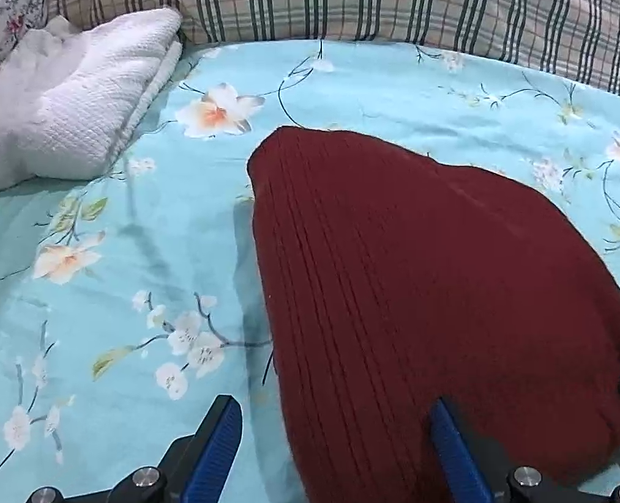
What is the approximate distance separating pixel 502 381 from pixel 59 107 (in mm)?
441

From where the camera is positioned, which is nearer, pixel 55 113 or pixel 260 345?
pixel 260 345

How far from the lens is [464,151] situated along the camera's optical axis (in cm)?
38.2

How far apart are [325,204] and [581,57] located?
0.619m

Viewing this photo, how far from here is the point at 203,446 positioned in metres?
0.083

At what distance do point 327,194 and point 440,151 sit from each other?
0.228 metres

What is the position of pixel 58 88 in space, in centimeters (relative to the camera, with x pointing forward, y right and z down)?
(33.0, -28.3, -19.5)

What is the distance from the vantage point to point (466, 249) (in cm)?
17.7

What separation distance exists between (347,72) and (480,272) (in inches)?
15.67

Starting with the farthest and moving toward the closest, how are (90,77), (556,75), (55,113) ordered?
(556,75) > (90,77) > (55,113)

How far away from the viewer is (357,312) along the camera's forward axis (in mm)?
148

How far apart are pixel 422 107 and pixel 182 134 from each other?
28.1 cm

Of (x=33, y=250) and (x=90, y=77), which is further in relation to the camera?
(x=90, y=77)

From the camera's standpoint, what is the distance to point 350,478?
106mm

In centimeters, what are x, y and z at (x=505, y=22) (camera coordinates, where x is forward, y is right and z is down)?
(45.1, 28.8, -37.0)

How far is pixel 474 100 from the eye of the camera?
0.446 metres

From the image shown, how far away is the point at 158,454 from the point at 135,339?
3.03 inches

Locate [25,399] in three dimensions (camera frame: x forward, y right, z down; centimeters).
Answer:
(17.4, -18.2, 8.3)

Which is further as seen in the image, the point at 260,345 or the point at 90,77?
the point at 90,77

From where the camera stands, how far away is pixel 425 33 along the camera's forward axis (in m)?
0.489

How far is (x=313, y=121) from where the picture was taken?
16.02 inches

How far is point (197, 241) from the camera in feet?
0.890

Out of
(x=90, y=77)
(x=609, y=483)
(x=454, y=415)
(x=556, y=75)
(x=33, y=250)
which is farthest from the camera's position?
(x=556, y=75)
